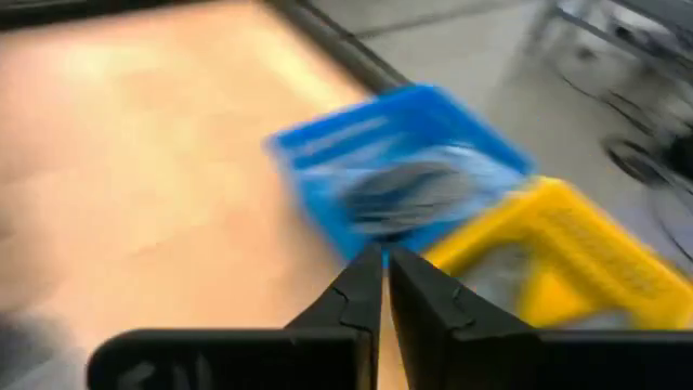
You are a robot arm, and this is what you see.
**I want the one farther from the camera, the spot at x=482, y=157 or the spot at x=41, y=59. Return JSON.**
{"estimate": "spot at x=41, y=59"}

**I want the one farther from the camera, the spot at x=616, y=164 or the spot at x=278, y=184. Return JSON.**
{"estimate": "spot at x=616, y=164"}

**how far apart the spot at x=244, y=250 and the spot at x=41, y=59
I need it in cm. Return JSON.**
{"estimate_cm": 26.3}

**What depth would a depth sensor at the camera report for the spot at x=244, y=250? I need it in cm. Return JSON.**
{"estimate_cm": 22.6}

